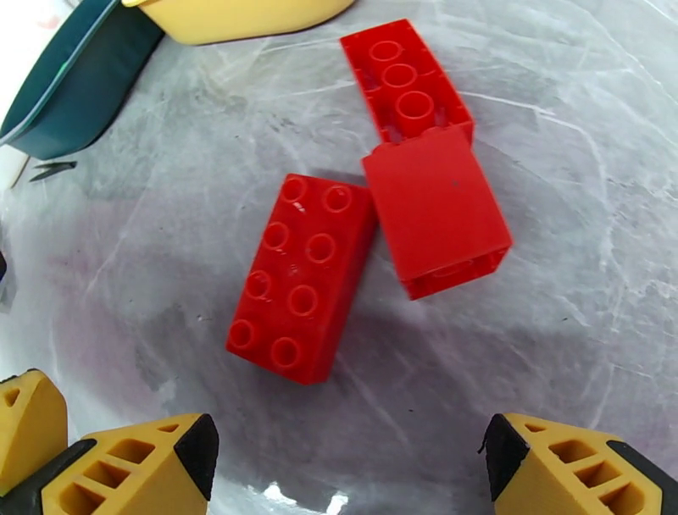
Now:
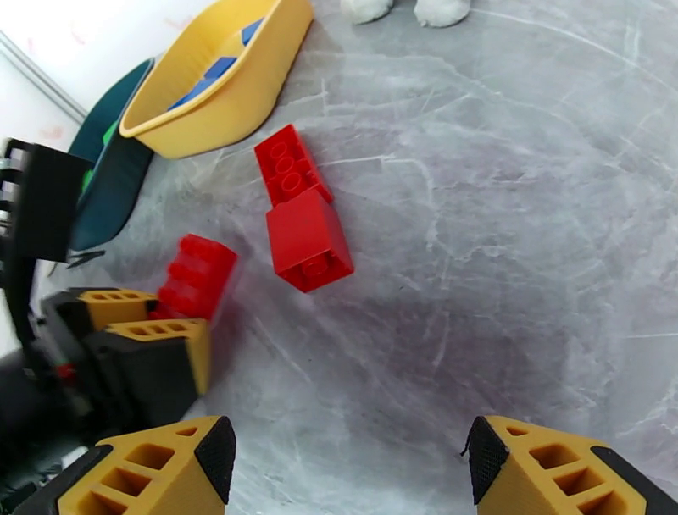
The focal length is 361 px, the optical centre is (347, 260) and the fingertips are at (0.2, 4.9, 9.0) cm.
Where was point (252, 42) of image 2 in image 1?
out of view
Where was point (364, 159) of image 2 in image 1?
[510, 102]
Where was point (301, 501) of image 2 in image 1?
out of view
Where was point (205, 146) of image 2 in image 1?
[243, 32]
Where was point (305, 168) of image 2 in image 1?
[441, 90]
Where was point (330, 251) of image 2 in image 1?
[502, 249]
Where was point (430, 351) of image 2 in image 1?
[585, 416]
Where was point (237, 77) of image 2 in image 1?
out of view
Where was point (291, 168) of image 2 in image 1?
[413, 83]
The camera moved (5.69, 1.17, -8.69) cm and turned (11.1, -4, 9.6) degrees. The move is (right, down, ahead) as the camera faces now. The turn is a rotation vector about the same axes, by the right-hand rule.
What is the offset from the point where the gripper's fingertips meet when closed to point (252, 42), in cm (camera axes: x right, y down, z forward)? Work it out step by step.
In image 1: out of view, so can't triangulate
Depth ≈ 21.9 cm
Right of the camera ≈ -7.0 cm
Down from the camera ≈ -16.0 cm
Offset = (right, down, depth) - fingertips = (-7.0, -16.0, 21.9) - (0.2, 4.9, 9.0) = (-7.2, -20.9, 12.9) cm
Would the fingertips close on that exact spot? no
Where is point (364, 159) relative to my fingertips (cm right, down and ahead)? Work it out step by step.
In image 1: (510, 102)
Lens distortion: too large to triangulate
Depth ≈ 22.0 cm
Right of the camera ≈ 1.1 cm
Down from the camera ≈ -6.3 cm
Offset = (right, down, depth) - fingertips = (1.1, -6.3, 22.0) - (0.2, 4.9, 9.0) = (0.9, -11.2, 13.0) cm
Would the fingertips close on that exact spot? no
